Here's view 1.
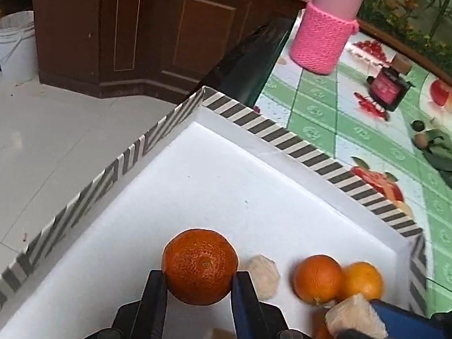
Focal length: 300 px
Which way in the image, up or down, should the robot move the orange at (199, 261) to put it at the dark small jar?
Up
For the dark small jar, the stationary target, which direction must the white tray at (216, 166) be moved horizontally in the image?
Right
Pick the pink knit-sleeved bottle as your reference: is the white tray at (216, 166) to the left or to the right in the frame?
Left
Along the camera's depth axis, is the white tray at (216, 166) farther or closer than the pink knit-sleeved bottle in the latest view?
Closer
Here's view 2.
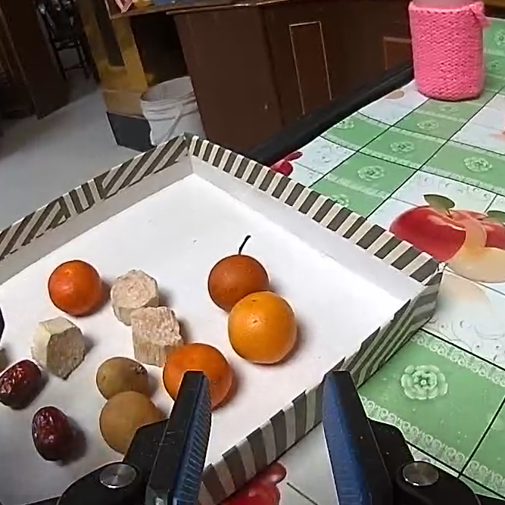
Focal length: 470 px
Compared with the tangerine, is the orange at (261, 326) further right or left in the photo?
Right
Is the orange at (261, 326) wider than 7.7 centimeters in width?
No
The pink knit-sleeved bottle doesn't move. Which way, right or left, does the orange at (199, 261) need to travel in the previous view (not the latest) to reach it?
Right
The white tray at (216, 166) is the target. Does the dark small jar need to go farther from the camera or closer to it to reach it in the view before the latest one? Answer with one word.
Closer
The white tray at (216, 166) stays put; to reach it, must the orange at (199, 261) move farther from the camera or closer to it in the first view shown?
Farther
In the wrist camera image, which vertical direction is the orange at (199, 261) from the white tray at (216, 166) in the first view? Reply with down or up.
Down
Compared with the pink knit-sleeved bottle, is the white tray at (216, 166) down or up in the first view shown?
Down
